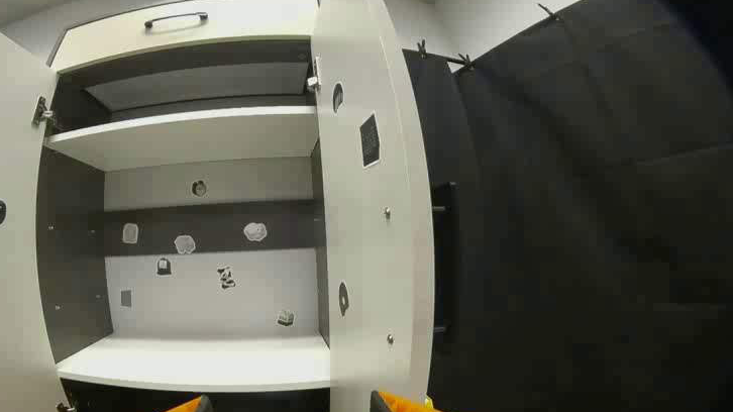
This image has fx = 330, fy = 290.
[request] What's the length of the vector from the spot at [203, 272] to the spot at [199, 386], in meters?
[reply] 0.373 meters.
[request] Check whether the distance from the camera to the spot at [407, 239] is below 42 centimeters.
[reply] Yes.
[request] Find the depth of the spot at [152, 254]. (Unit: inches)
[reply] 25.5 inches.
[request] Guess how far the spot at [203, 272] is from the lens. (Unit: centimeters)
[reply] 68.5 centimeters.
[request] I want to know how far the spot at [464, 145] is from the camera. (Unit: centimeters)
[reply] 126.4 centimeters.
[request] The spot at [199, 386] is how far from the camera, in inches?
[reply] 14.5 inches.
